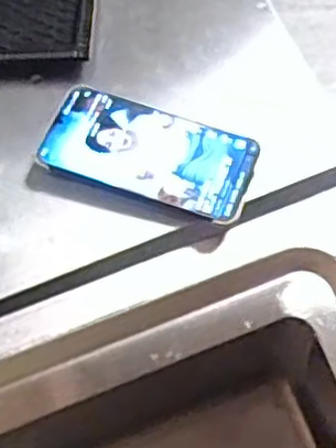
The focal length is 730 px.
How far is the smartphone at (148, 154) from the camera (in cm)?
57.4
